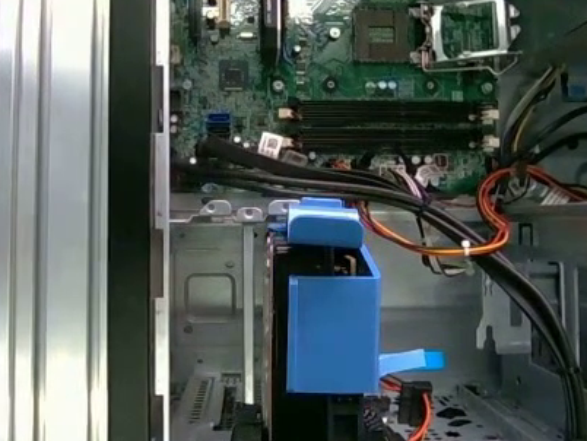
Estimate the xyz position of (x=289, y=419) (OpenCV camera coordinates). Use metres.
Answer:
(-0.001, 0.044, 0.129)

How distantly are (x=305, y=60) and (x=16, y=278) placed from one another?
267mm

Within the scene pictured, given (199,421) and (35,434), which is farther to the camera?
(35,434)

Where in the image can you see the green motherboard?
(349, 3)

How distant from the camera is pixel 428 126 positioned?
16.74 inches

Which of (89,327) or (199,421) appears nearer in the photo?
(199,421)

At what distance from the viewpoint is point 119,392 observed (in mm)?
257

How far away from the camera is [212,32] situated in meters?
0.41

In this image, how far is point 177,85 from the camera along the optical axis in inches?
16.23

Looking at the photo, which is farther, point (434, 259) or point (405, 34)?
point (405, 34)

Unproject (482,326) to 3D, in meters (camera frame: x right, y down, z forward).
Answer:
(0.125, 0.070, 0.387)

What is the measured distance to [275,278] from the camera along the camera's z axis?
0.13 m

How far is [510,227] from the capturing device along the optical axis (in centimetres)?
40.7

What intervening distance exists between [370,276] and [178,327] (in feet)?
1.06

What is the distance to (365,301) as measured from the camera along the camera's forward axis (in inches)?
4.87

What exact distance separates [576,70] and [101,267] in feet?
1.26

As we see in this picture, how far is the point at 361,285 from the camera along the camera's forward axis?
0.406 feet

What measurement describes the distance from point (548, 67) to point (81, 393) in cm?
41.9
